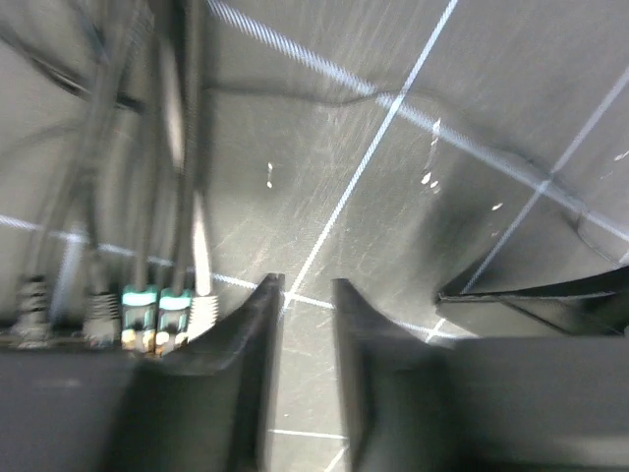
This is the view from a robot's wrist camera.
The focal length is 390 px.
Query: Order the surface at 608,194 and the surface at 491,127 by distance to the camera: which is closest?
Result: the surface at 491,127
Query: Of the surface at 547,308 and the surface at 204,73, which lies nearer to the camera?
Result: the surface at 204,73
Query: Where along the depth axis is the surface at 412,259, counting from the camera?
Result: 8.5 inches
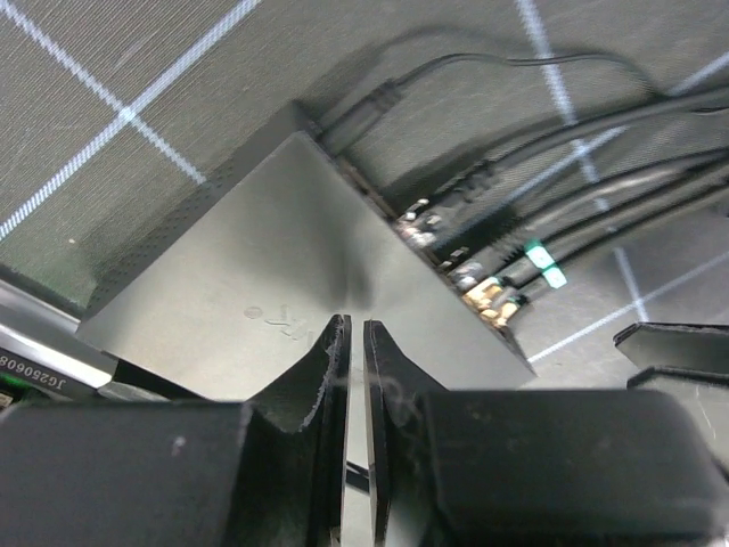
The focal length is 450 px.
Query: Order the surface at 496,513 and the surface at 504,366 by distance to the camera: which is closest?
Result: the surface at 496,513
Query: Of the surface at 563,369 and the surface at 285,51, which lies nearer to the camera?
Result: the surface at 285,51
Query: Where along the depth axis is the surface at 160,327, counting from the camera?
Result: 5.7 inches
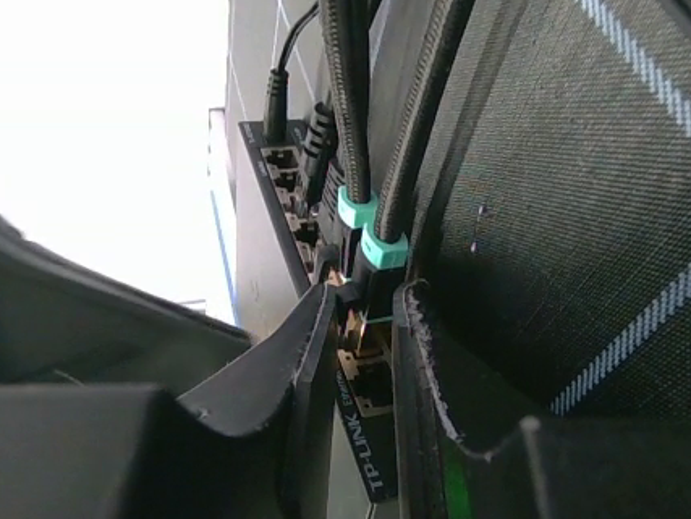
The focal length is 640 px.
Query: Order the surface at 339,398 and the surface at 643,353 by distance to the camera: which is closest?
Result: the surface at 643,353
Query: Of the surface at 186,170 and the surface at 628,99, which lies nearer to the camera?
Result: the surface at 628,99
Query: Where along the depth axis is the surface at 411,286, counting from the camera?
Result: 5.5 inches
